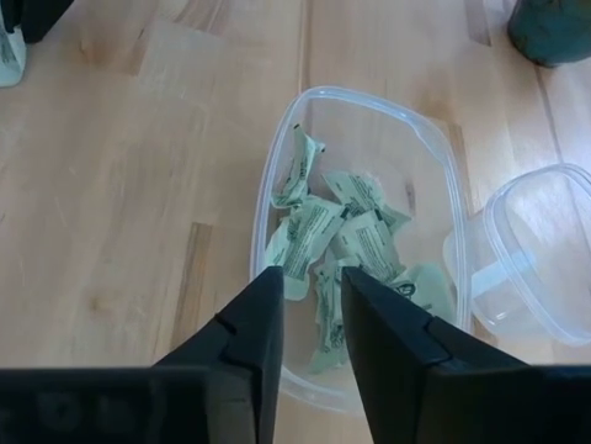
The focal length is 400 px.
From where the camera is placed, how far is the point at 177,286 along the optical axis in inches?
7.32

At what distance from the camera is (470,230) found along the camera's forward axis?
0.255 meters

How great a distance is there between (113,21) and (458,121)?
0.779 feet

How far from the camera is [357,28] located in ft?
0.974

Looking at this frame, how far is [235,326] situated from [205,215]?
138 millimetres

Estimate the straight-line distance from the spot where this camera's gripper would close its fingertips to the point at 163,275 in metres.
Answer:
0.103

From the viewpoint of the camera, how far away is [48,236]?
0.175 metres

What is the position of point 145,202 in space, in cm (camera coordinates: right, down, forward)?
(-7.4, -0.9, 19.6)

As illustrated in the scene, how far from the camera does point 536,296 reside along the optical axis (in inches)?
7.29

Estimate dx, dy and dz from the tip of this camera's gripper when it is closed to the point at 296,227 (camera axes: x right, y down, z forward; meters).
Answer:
(-0.007, -0.015, 0.097)

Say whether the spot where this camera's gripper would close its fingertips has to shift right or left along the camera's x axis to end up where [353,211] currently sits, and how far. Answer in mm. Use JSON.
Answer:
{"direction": "right", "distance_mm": 24}

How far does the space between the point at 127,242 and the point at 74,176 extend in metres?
0.041

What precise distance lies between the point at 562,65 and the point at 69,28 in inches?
15.75

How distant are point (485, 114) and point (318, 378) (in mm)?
235

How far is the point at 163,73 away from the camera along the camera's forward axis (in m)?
0.228

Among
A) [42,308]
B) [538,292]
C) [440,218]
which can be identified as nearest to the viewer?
[42,308]

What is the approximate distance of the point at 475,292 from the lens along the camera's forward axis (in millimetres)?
233

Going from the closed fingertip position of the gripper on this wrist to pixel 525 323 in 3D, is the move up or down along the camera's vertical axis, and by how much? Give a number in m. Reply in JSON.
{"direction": "down", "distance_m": 0.034}

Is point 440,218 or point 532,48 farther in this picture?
point 532,48

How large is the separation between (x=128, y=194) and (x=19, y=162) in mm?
51

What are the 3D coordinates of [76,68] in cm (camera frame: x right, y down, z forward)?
(-11.8, -8.3, 21.1)

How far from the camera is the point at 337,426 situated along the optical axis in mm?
186

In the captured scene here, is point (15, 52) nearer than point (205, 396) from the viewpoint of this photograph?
No

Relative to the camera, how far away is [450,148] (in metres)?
0.279

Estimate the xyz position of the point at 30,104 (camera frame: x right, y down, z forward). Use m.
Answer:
(-0.133, -0.059, 0.195)

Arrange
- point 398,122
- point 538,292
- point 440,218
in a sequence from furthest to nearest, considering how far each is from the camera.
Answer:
point 440,218, point 398,122, point 538,292

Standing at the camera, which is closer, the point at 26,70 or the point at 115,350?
the point at 115,350
